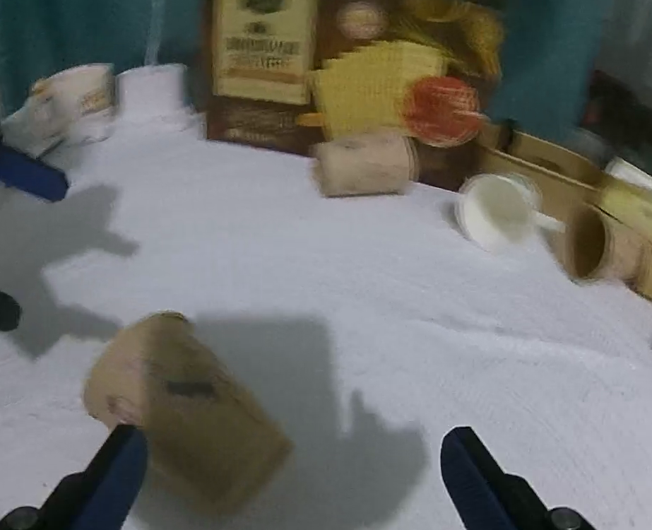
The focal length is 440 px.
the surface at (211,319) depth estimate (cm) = 29.4
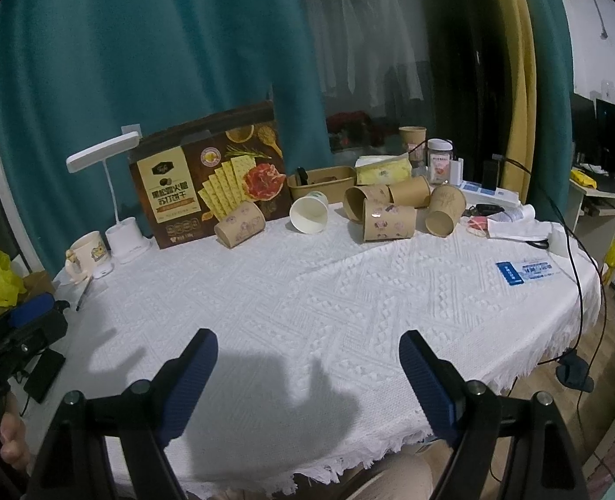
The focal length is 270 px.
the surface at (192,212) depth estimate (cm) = 55.5
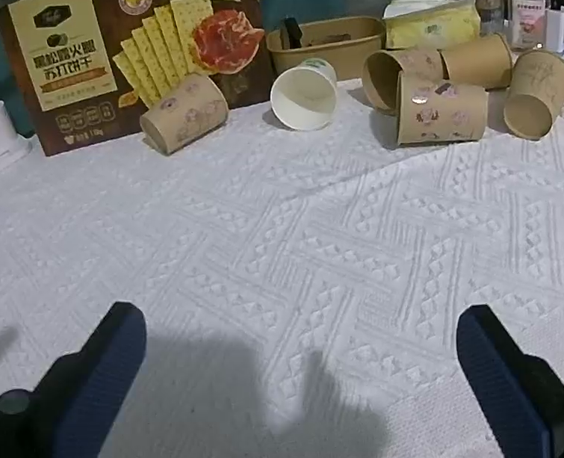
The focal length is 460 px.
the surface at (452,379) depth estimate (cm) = 24.9
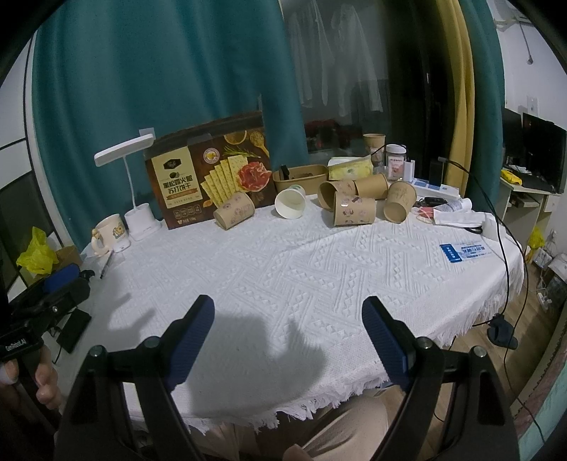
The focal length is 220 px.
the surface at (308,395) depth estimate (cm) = 19.7
